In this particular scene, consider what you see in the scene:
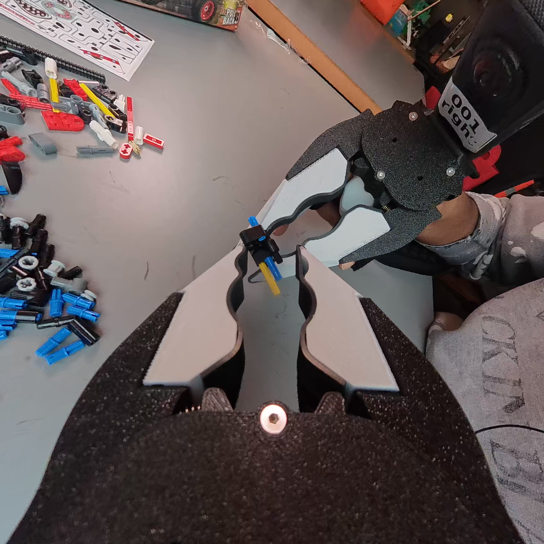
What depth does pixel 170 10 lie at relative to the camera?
0.322 metres

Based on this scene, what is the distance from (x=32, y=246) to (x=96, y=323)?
0.191 feet

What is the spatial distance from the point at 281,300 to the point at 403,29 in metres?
3.205

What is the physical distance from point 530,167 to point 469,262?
82.7 centimetres

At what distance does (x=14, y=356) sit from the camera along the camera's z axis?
0.378 ft

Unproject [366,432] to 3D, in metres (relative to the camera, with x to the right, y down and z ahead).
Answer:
(0.021, 0.035, 0.049)

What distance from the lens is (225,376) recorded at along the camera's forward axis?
70mm

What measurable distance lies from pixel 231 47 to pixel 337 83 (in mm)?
267

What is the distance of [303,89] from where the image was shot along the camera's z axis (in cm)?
44.4

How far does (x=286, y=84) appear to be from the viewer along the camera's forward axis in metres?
0.417

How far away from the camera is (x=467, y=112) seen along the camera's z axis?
0.397 feet

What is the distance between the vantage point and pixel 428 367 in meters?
0.067

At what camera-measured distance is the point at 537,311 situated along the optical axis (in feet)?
0.743

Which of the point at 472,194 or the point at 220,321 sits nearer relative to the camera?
the point at 220,321

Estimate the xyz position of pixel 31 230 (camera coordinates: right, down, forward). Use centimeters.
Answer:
(-14.4, -2.5, 13.6)

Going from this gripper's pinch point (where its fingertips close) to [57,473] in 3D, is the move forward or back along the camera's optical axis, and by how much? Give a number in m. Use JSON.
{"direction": "back", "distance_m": 0.106}

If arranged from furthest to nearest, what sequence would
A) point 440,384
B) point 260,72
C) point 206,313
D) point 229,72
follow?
1. point 260,72
2. point 229,72
3. point 206,313
4. point 440,384

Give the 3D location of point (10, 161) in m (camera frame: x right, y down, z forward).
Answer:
(-0.173, -0.073, 0.151)

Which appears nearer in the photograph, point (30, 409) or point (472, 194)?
point (30, 409)

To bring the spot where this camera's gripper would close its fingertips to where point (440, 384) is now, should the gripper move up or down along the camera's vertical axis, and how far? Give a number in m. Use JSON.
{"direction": "down", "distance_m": 0.045}

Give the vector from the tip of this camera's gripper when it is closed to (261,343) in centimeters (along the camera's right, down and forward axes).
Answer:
(-0.8, 7.1, 2.7)

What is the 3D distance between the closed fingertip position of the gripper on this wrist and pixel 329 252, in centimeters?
3.9

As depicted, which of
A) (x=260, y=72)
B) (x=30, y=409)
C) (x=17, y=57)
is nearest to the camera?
(x=30, y=409)

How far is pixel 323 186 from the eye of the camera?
157mm

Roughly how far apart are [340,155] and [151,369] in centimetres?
16.3

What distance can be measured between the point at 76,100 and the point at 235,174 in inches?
5.48

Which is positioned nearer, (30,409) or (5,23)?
(30,409)
